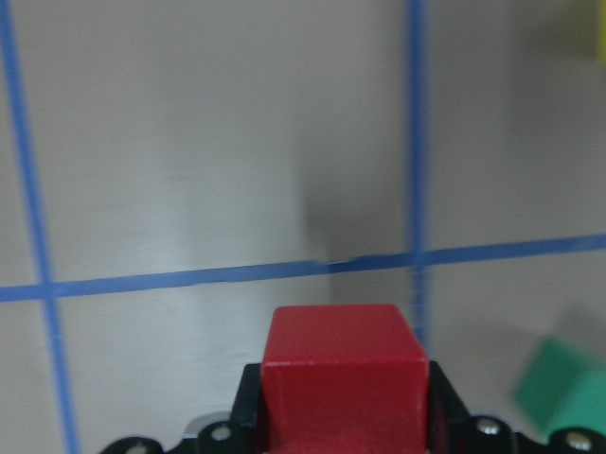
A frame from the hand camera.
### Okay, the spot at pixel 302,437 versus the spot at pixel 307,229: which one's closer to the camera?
the spot at pixel 302,437

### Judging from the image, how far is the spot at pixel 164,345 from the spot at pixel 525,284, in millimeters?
251 millimeters

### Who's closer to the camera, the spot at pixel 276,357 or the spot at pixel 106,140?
the spot at pixel 276,357

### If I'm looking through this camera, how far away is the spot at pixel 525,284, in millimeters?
299 millimeters

